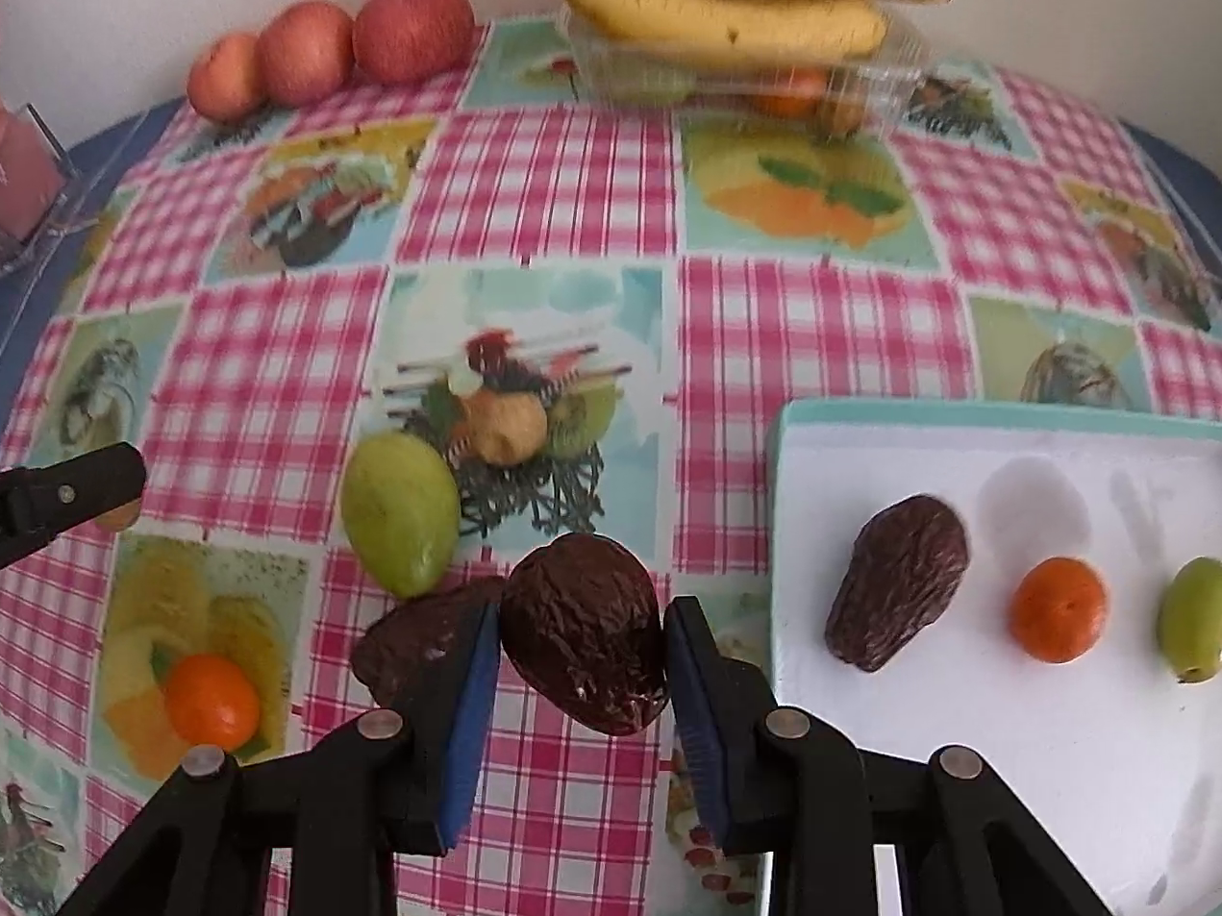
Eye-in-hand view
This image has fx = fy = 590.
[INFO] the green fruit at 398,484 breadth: 1.5in
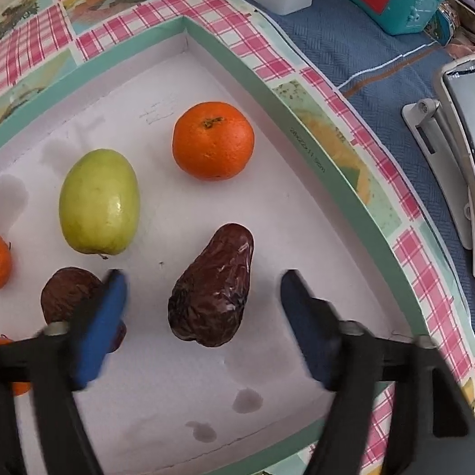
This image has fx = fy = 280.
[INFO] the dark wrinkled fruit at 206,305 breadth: 1.1in
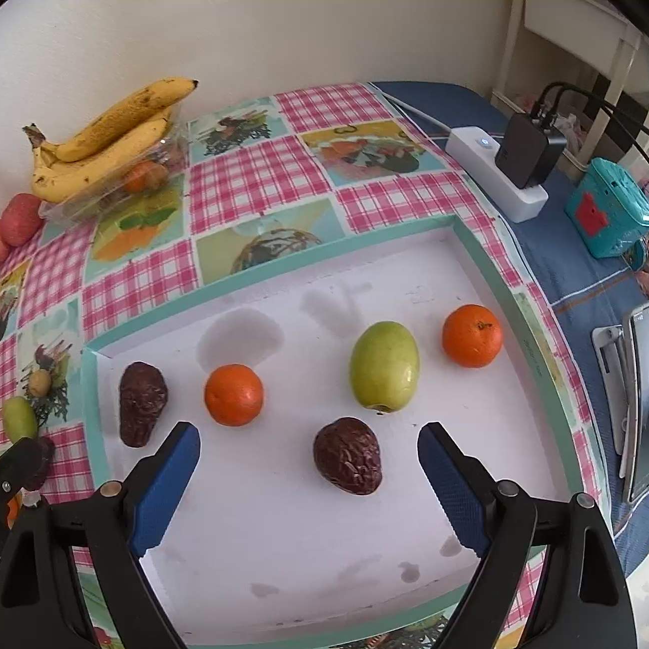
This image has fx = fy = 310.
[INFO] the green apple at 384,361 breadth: 1.4in
